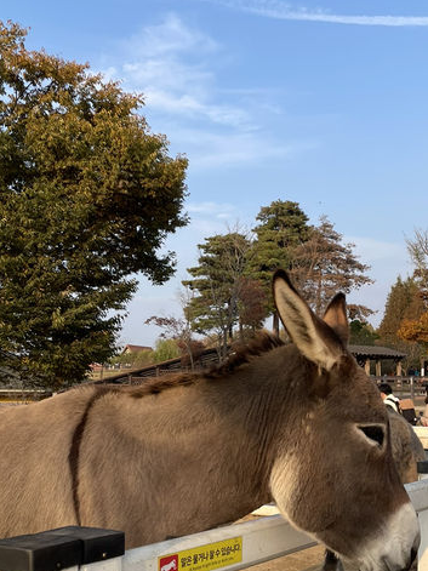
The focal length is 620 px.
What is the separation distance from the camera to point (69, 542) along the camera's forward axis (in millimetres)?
1149

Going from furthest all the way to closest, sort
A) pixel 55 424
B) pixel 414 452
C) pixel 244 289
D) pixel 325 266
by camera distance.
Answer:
pixel 325 266 > pixel 244 289 > pixel 414 452 > pixel 55 424

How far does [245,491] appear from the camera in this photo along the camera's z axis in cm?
239

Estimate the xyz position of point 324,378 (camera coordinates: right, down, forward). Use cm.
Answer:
(44, 37, 240)

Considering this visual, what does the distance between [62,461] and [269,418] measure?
2.74ft

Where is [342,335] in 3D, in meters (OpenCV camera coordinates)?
(0.57, 0.22, 2.69)

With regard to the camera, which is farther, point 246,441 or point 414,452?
point 414,452

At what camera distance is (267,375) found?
8.48 ft

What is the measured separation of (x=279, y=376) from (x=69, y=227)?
1753cm

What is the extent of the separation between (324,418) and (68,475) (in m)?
1.01

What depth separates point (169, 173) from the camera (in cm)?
2174

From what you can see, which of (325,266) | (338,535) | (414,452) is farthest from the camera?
(325,266)

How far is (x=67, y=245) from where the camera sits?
20137mm

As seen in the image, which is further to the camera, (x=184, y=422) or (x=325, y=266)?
(x=325, y=266)

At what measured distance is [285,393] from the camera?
97.5 inches

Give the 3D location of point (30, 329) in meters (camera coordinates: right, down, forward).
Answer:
(-5.39, 1.35, 18.64)

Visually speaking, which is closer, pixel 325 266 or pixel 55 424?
pixel 55 424

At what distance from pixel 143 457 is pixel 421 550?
1501mm

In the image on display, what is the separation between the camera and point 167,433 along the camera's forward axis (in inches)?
95.7

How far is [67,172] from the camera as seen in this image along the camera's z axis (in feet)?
67.8

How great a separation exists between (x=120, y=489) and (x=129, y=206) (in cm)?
1996

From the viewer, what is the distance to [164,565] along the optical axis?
1.47 meters

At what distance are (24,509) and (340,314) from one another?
166 centimetres
